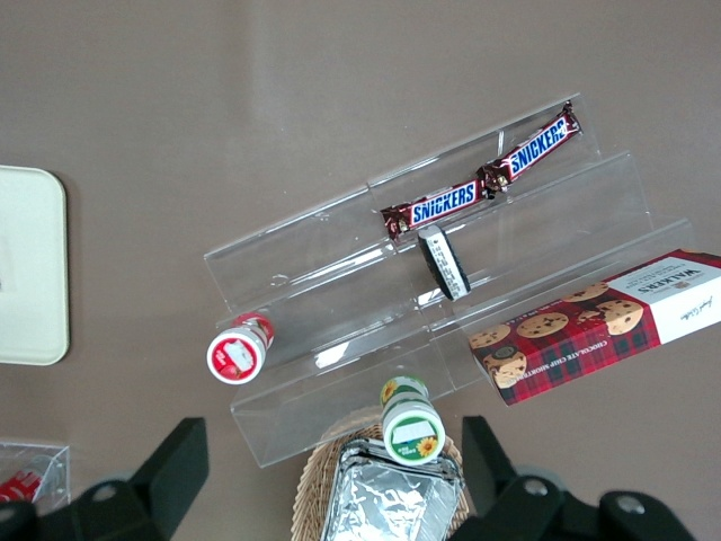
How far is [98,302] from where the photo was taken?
583 millimetres

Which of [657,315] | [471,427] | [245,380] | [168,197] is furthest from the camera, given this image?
[168,197]

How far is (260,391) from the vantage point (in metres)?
0.529

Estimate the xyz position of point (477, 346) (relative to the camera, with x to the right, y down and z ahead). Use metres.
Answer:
(0.106, 0.077, 0.433)

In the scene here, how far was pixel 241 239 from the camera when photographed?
56.9cm

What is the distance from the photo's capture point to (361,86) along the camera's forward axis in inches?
21.73

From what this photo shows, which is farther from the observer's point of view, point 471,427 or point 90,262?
point 90,262

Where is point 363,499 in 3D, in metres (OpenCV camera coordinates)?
(-0.005, 0.286, 0.551)

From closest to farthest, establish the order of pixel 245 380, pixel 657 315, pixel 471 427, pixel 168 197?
1. pixel 471 427
2. pixel 657 315
3. pixel 245 380
4. pixel 168 197

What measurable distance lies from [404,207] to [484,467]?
0.404 meters

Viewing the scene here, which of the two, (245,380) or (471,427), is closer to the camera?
(471,427)

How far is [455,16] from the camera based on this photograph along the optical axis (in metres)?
0.541

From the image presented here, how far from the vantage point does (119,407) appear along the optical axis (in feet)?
1.981

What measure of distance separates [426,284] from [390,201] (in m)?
0.119

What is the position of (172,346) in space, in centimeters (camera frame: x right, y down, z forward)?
(-25.6, 10.5, 59.2)

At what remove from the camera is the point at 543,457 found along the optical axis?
2.060 ft

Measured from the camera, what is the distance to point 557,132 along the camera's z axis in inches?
19.54

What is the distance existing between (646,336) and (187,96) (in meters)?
0.552

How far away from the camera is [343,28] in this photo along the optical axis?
21.32 inches

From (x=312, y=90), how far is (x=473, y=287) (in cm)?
32.3

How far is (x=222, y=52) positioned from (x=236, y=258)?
251 millimetres

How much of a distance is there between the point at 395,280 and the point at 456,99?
9.39 inches

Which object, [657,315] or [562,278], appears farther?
[562,278]
